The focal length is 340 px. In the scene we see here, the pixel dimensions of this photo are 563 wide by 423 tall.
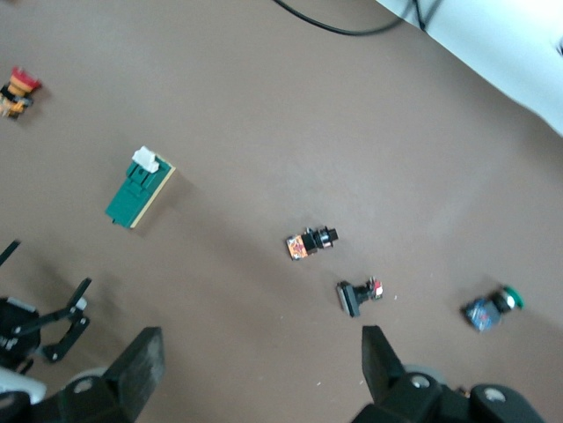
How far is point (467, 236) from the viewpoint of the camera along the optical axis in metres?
0.530

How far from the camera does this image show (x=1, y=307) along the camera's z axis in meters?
0.461

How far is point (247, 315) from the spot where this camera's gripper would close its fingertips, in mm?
402

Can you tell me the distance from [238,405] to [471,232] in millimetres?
465

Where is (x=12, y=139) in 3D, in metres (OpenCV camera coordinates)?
(-0.454, -0.122, 0.564)

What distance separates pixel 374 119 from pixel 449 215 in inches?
7.51

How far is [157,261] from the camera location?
1.820ft

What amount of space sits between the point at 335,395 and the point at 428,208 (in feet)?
1.091

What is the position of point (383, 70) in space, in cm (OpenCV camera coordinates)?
(15.6, -22.4, 53.2)

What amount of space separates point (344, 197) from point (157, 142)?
31.4 cm

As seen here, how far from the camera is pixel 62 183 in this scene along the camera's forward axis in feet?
1.839

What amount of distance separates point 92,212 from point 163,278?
0.160 meters

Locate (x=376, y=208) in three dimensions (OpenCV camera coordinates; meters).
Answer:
(0.146, -0.007, 0.536)

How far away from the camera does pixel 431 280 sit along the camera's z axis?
533mm

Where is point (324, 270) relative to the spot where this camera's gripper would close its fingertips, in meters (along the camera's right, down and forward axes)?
(0.075, 0.032, 0.377)

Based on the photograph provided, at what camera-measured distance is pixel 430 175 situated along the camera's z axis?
53.1 centimetres

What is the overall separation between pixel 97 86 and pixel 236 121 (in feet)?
0.785

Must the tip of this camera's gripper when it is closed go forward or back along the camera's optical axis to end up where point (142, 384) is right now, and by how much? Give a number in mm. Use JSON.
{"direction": "back", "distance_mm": 35}

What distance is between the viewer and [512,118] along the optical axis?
524mm

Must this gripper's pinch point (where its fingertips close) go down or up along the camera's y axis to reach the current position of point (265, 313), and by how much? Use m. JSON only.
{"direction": "down", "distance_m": 0.101}

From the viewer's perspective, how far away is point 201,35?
0.545 m

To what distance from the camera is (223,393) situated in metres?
0.553
